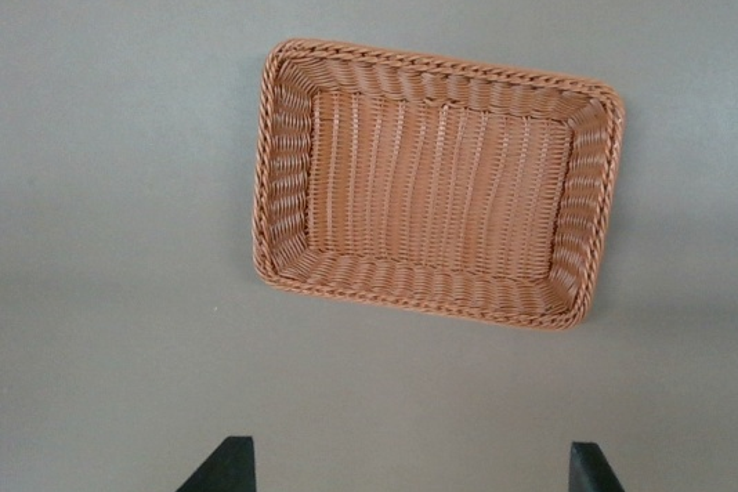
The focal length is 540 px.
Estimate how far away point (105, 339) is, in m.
0.626
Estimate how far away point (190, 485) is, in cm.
12.2
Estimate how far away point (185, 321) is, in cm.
61.7
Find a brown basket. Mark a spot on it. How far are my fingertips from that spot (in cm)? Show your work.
Where the fingertips would meet: pixel (413, 471), depth ≈ 16.4 cm
Brown basket: pixel (434, 185), depth ≈ 57.1 cm
Forward = object depth - fingertip depth = 57.1 - 16.4 = 40.7 cm
Right of the fingertips ≈ -0.2 cm
Down from the fingertips ≈ -15.0 cm
Total distance = sqrt(forward^2 + right^2 + down^2) = sqrt(40.7^2 + (-0.2)^2 + (-15.0)^2) = 43.4 cm
